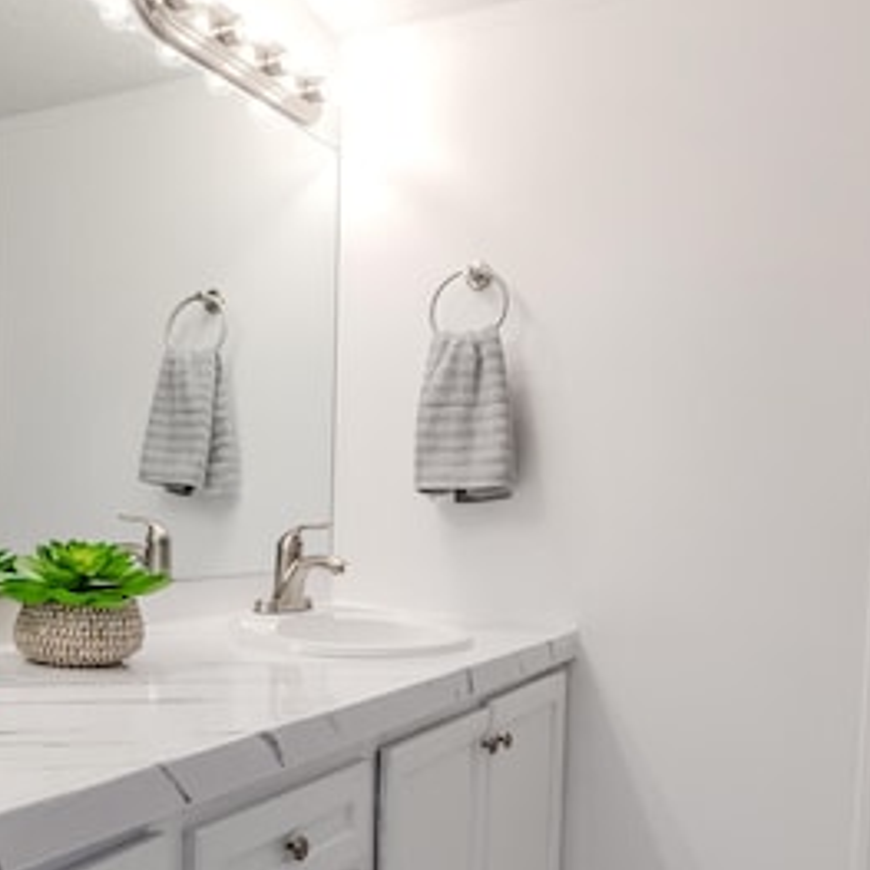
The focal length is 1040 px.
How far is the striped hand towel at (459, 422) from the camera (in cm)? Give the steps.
Endpoints: (466, 330), (466, 498)
Actual size ≈ 31.0 cm
Size in pixels = 498 − 330 = 168 px
Distance from the camera = focal length × actual size / size in pixels = 1040 × 31.0 / 168 = 191.9 cm
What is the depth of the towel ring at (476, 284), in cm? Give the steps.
Endpoints: (428, 300), (510, 300)
Actual size ≈ 15.6 cm
Size in pixels = 510 − 428 = 82 px
Distance from the camera = focal length × actual size / size in pixels = 1040 × 15.6 / 82 = 197.9 cm
